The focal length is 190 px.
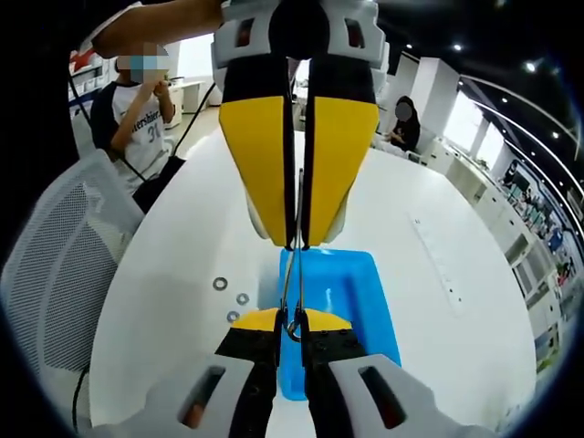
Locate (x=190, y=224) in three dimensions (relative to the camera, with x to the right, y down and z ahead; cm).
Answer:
(-17.4, 0.2, 28.9)

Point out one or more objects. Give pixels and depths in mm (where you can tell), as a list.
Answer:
- mesh chair (55, 275)
- container (342, 296): 247 mm

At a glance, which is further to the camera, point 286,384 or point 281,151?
point 286,384

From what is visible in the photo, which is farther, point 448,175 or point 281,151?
point 448,175

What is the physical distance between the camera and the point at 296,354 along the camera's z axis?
17.9 centimetres

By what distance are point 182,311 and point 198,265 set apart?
0.232 ft

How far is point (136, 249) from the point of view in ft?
0.74

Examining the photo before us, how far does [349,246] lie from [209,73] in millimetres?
4547

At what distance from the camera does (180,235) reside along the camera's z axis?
0.875 ft

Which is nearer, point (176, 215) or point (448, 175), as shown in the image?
point (176, 215)

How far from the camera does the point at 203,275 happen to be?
0.759 feet

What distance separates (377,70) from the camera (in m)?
0.05

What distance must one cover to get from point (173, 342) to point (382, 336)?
24.0cm

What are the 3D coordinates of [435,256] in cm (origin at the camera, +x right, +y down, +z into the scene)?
(31.4, 7.6, 34.2)

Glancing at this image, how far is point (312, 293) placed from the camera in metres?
0.24

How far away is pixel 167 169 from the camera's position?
2.389 feet

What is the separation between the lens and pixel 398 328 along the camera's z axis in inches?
8.69

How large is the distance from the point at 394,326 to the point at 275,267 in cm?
19.7
